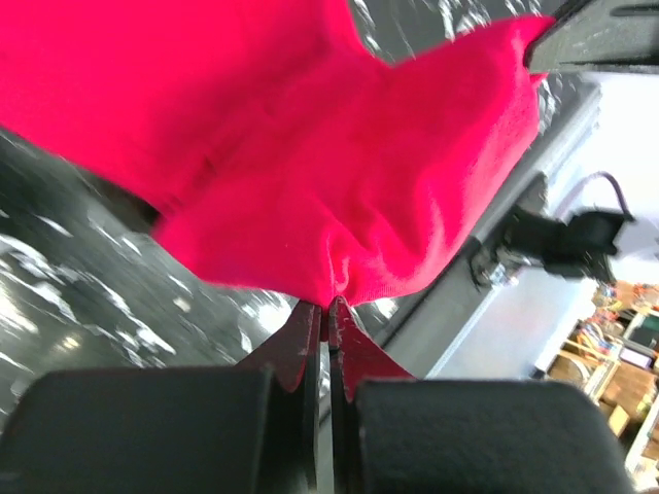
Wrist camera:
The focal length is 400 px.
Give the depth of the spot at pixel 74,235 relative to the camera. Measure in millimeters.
229 millimeters.
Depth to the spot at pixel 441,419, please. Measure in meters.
I'd say 0.031 meters.
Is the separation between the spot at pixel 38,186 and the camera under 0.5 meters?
yes
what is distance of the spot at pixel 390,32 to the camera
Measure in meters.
The depth is 0.336 meters.
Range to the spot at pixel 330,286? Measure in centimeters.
About 13.5 centimeters from the camera.
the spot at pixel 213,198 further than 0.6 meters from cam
no
